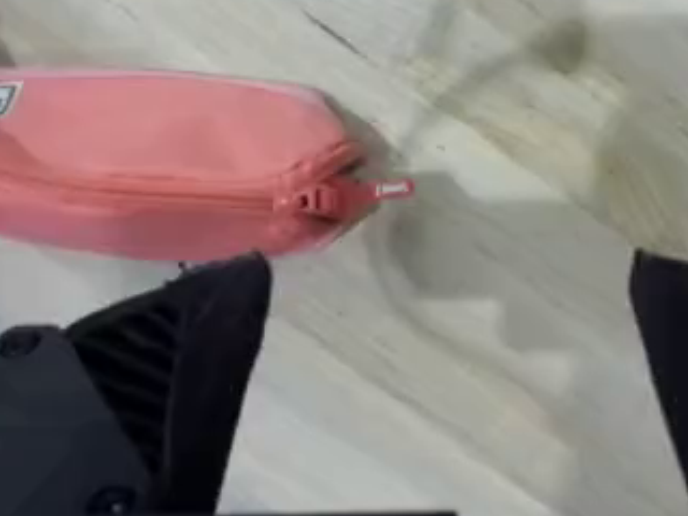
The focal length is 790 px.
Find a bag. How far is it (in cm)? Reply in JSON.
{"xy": [138, 166], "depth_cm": 32.2}
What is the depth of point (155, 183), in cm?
31.7
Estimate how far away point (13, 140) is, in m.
0.338
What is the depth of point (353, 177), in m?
0.382
